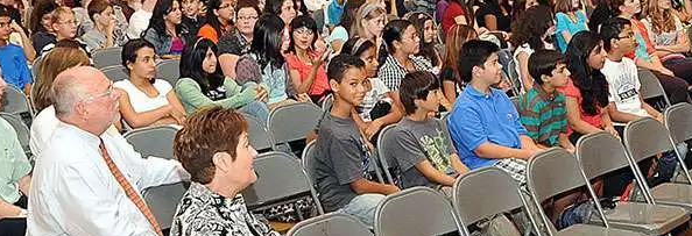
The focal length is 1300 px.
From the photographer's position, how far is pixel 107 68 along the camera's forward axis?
8398 mm

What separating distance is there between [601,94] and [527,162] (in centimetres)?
164

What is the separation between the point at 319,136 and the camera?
19.4 feet

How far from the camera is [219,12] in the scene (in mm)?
9378

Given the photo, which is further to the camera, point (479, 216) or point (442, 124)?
point (442, 124)

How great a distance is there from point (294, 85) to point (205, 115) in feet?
13.6

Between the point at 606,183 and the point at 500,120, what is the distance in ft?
2.13

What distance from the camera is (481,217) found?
17.2 ft

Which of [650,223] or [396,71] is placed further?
[396,71]

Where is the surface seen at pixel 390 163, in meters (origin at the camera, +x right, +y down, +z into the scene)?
(0.21, 0.21, 6.12)

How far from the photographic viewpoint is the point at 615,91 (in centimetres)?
766

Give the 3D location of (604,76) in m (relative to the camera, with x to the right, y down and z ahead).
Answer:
(1.45, -0.24, 7.30)

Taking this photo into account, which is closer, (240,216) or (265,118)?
(240,216)

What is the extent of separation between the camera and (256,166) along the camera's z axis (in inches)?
213

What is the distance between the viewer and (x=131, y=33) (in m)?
10.6

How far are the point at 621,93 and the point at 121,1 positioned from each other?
225 inches

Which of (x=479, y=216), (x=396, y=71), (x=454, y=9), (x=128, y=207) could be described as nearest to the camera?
(x=128, y=207)

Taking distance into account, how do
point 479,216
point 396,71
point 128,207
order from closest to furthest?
1. point 128,207
2. point 479,216
3. point 396,71

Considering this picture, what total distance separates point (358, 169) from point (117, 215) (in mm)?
1649

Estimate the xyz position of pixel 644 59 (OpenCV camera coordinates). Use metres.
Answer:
(2.11, -0.41, 9.14)

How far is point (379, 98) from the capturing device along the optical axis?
293 inches

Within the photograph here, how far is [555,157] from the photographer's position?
5748mm

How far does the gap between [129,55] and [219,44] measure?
1.13m
